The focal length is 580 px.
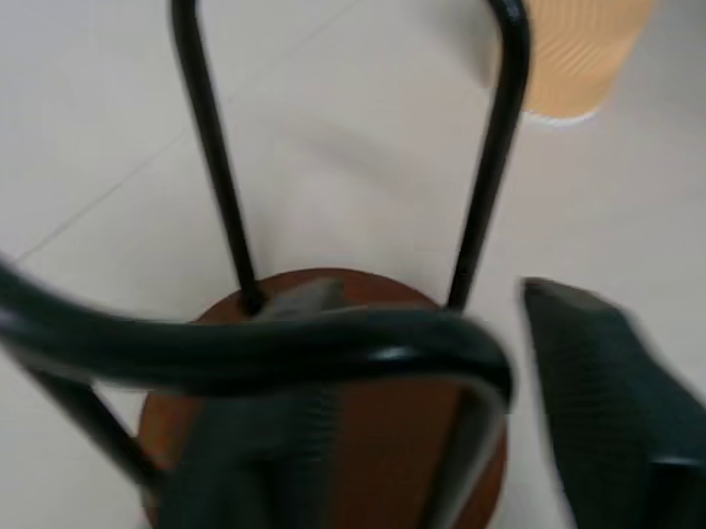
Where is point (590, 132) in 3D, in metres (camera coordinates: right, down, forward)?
(0.109, -0.060, 0.257)

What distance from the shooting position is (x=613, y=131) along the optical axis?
10.13 inches

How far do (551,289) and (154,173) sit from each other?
0.193 metres

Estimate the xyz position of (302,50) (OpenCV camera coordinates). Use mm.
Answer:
(-26, -112, 297)

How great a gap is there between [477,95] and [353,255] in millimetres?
114

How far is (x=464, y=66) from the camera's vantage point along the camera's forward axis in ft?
0.937

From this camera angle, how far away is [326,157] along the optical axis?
245 millimetres

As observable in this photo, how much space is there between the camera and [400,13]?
317 mm

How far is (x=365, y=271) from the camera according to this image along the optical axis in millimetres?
207

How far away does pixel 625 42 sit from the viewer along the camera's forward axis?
230mm

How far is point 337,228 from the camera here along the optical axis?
22.1 cm

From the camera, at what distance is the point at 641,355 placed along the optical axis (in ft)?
0.231

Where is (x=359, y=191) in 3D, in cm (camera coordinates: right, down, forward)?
(0.3, -3.0, 23.3)

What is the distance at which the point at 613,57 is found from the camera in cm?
23.5
